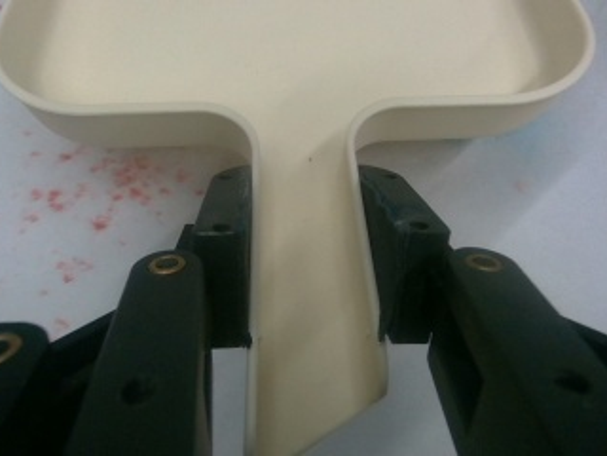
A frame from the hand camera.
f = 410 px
(1) What distance is point (416, 401) from the camera at?
Options: 7.0 cm | 13.2 cm
Solution: 13.2 cm
(2) What's the camera depth reading for point (346, 278)?
Options: 10.1 cm | 4.6 cm
Solution: 10.1 cm
(3) Depth reading at point (167, 37)?
Options: 7.0 cm | 3.6 cm | 13.6 cm
Solution: 13.6 cm
(4) How far away from the viewer does point (285, 278) sit?
Options: 17.9 cm | 31.6 cm | 10.1 cm
Solution: 10.1 cm
(5) From where this photo was taken, how far away is point (365, 280)?
Options: 4.9 cm | 9.8 cm | 19.9 cm
Solution: 9.8 cm
(6) From where this photo was taken, how far away is point (556, 329)?
Options: 6.0 cm | 21.3 cm | 9.1 cm | 13.9 cm
Solution: 6.0 cm
(7) Depth to point (188, 71), please.
Options: 6.2 cm | 12.9 cm | 8.9 cm
Solution: 12.9 cm
(8) Roughly how far is point (167, 37) from point (285, 278) in the actual scene?
Options: 34.1 cm | 4.9 cm | 9.4 cm | 17.9 cm
Solution: 9.4 cm
